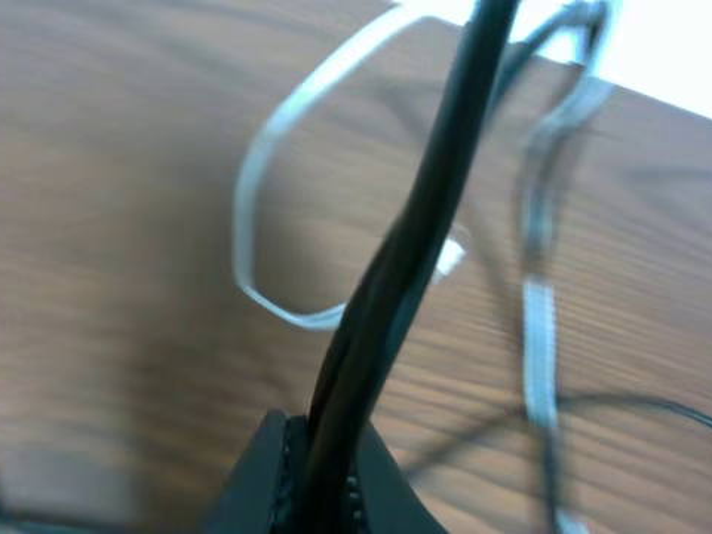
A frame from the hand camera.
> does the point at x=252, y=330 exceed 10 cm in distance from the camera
yes
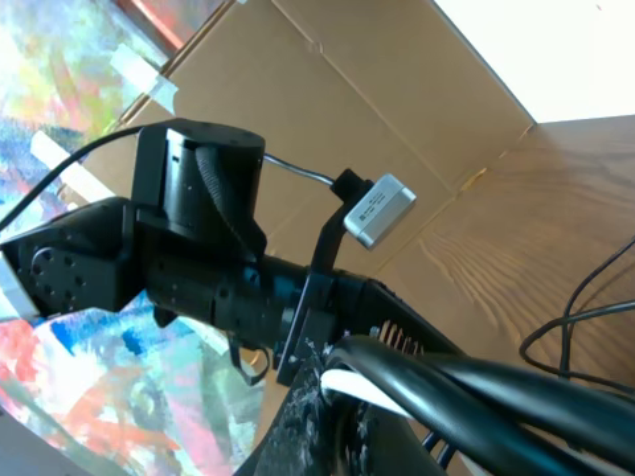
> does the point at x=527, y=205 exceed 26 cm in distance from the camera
yes
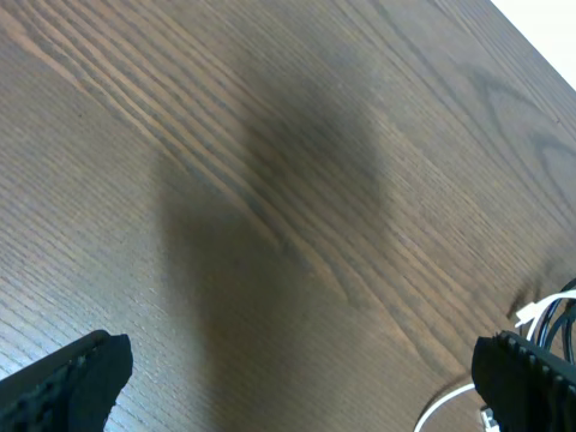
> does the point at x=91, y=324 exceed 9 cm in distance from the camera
yes
